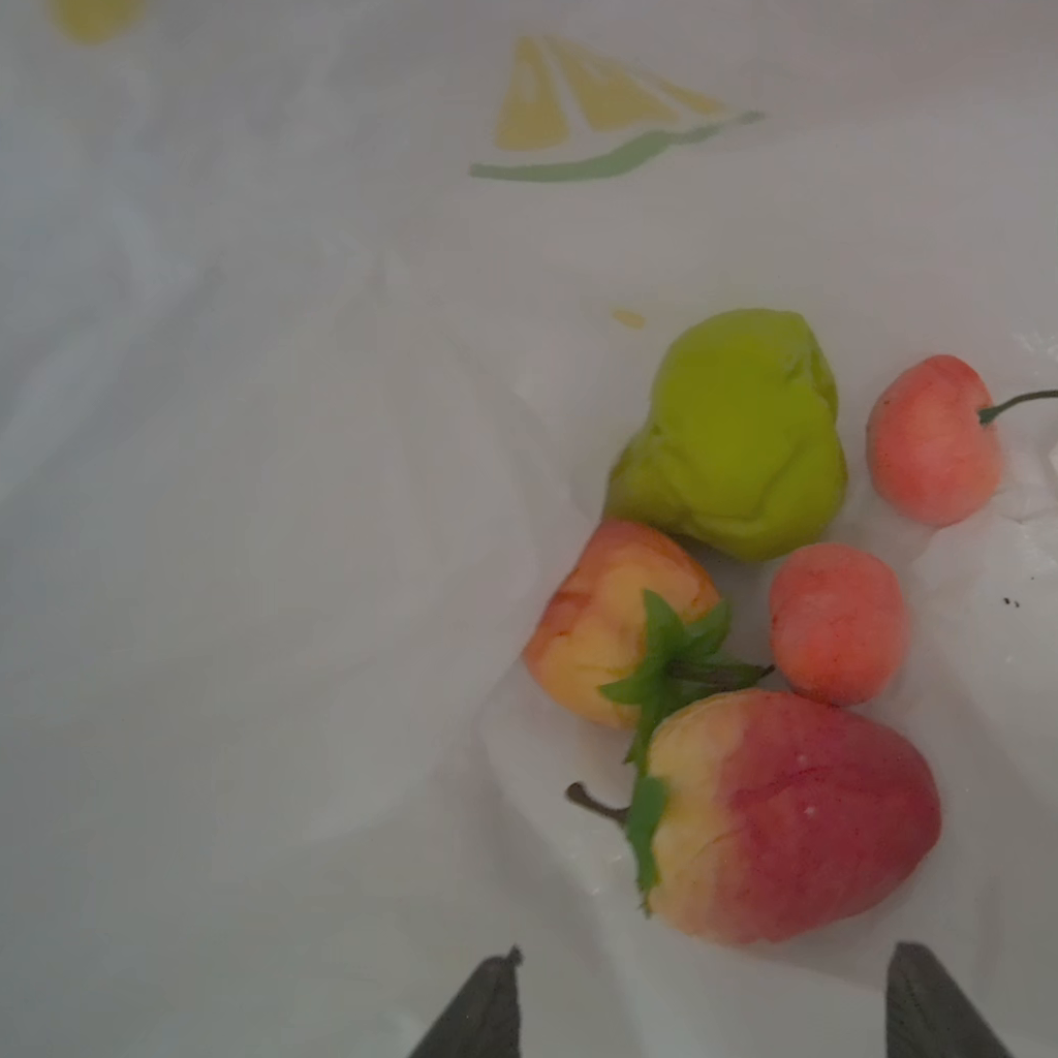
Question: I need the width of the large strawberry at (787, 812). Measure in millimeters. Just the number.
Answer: 68

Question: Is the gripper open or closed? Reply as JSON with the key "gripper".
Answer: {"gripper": "open"}

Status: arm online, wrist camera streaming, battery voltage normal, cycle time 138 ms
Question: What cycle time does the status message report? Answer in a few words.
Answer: 138 ms

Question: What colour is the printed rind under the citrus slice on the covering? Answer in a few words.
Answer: Pale green

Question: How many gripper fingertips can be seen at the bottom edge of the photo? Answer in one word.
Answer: Two

